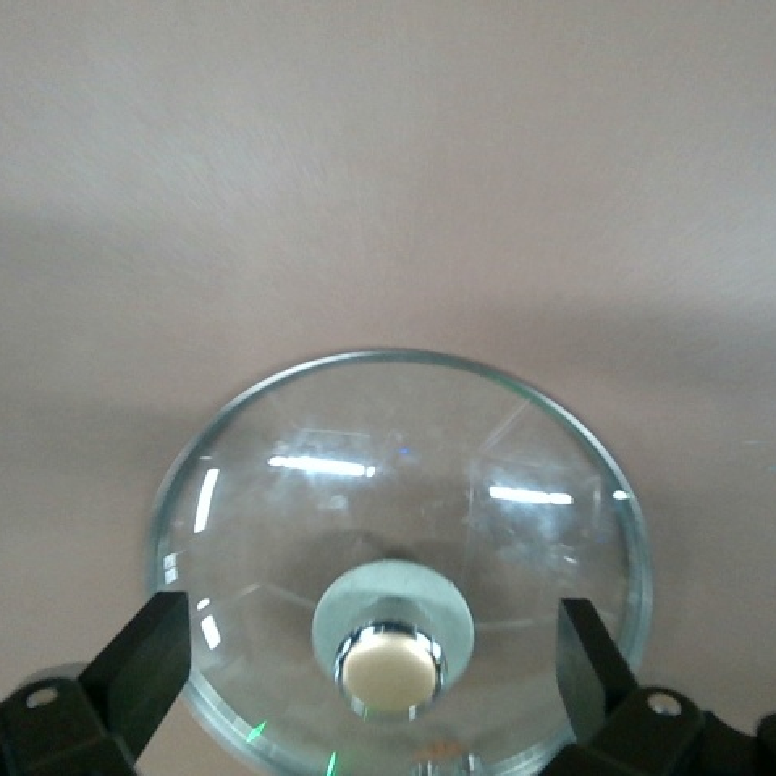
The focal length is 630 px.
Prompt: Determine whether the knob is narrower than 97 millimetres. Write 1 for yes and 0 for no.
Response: 1

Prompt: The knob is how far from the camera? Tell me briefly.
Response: Around 247 millimetres.

